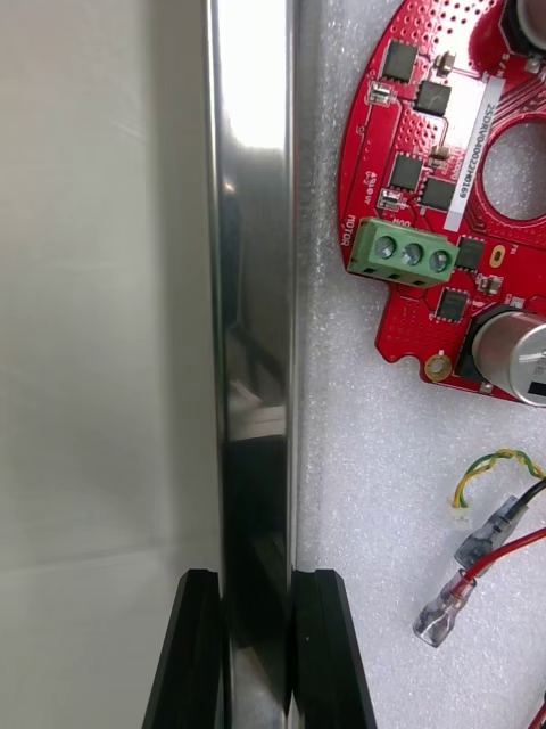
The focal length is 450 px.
### Distance from camera to point 461,723: does it exceed 30 cm?
Options: Yes | No
No

